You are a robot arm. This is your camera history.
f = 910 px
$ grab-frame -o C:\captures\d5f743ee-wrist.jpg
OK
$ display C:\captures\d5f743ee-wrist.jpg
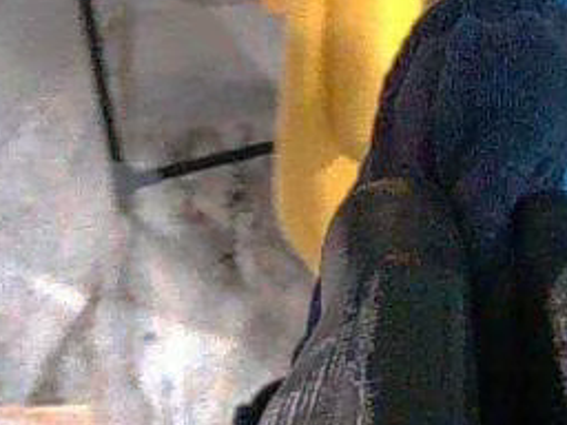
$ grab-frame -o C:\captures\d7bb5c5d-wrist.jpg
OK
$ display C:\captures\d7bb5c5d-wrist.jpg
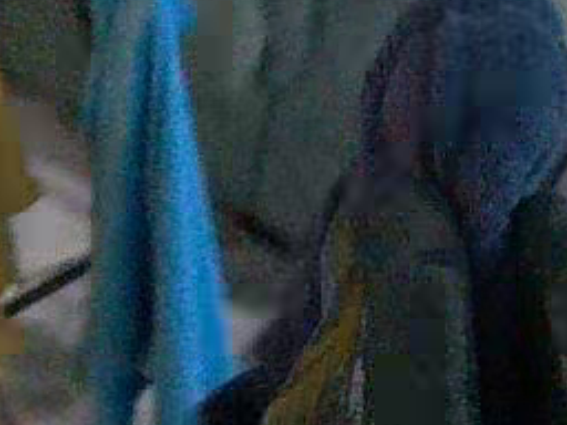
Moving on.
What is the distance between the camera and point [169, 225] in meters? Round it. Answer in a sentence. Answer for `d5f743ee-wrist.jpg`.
From the lens, point [169, 225] is about 1.17m away.
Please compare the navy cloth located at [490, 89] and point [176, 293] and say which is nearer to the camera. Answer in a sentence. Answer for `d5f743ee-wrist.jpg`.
Of the navy cloth located at [490, 89] and point [176, 293], the camera is closer to the navy cloth located at [490, 89].
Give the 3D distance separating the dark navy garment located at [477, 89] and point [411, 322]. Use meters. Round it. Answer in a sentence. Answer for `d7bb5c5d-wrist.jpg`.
The estimated distance from point [411, 322] to the dark navy garment located at [477, 89] is 0.03m.
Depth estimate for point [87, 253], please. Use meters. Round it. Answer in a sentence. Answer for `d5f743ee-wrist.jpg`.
The camera sees point [87, 253] at a depth of 1.13m.
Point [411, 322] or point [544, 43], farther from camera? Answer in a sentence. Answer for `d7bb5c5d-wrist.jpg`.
Checking point [411, 322] against point [544, 43], the farther from the camera turns out to be point [544, 43].
